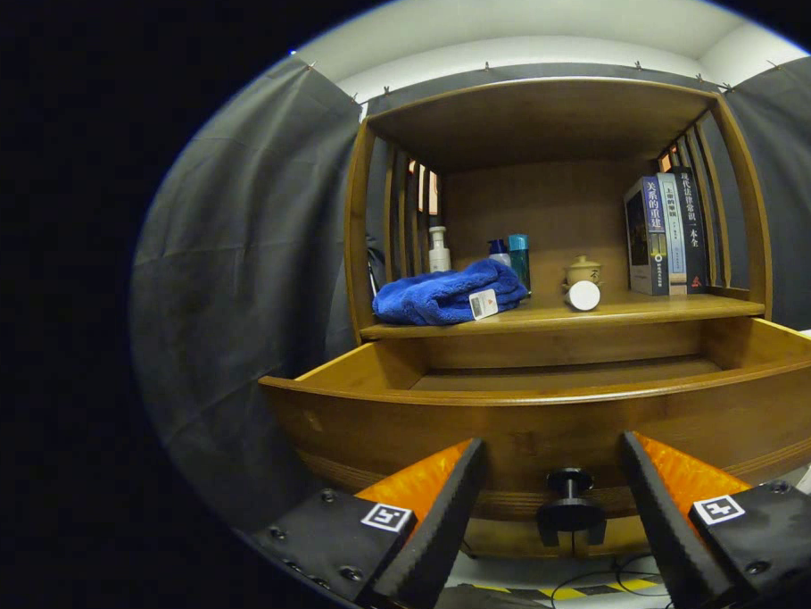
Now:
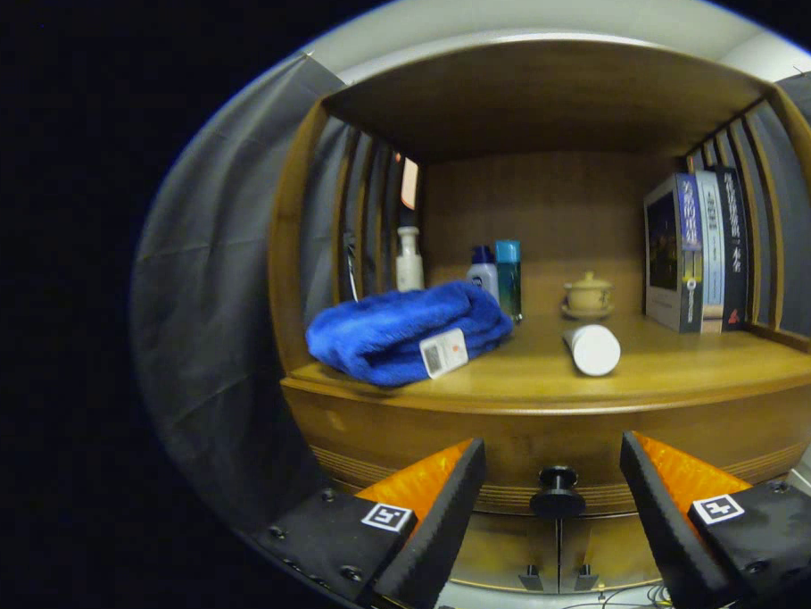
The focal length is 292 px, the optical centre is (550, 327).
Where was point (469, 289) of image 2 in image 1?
[497, 264]
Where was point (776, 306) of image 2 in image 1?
[725, 269]
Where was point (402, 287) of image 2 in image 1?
[438, 270]
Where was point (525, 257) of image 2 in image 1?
[532, 247]
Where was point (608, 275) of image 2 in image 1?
[597, 258]
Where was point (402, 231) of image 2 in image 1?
[433, 229]
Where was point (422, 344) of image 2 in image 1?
[470, 296]
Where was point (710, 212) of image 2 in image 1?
[670, 203]
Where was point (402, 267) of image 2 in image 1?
[434, 258]
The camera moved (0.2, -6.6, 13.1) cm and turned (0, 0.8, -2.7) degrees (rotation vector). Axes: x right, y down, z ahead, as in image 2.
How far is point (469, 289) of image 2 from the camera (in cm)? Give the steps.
Same point in image 1: (497, 264)
Lens distortion: too large to triangulate
Depth by eye ≈ 28.8 cm
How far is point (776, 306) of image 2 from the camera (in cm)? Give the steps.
Same point in image 1: (725, 269)
Lens distortion: too large to triangulate
Depth by eye ≈ 29.0 cm
